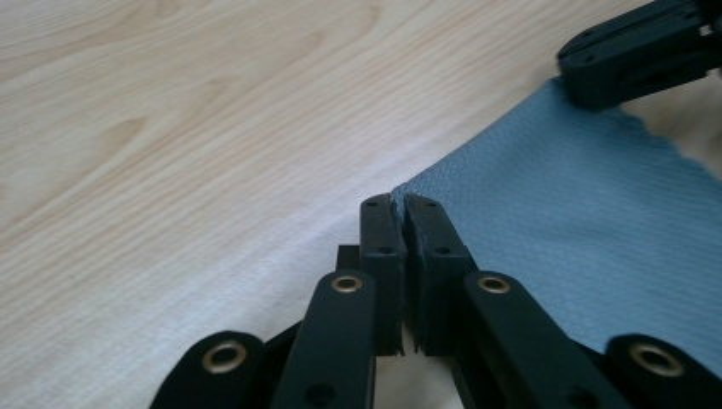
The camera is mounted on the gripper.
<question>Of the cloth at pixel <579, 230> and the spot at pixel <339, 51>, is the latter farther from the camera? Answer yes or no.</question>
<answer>yes</answer>
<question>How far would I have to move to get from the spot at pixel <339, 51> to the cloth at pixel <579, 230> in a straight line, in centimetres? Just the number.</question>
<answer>11.9</answer>
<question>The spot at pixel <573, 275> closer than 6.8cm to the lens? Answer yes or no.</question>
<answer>no</answer>
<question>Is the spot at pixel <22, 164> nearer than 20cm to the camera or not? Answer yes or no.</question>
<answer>yes</answer>
